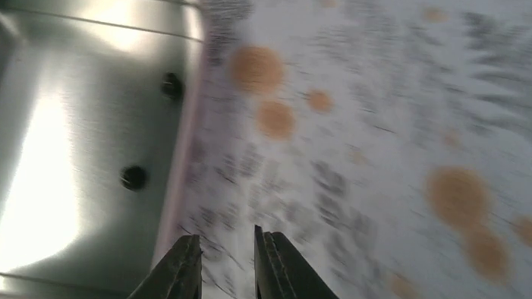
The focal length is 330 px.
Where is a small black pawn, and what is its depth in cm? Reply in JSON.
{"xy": [133, 174], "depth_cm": 21.2}
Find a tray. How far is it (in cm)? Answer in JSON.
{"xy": [53, 53], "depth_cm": 23.9}
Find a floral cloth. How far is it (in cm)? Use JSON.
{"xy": [370, 144], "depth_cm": 23.9}
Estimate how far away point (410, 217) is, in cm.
22.6
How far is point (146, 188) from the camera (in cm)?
21.8
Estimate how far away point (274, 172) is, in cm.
22.8
